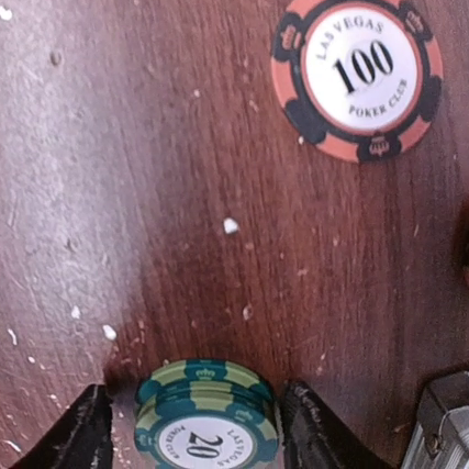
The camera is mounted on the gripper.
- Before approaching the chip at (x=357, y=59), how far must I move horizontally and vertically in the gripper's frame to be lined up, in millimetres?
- Go 33 mm to the right and 87 mm up.
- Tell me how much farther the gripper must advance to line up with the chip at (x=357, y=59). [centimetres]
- 1.2 cm in the pointing direction.
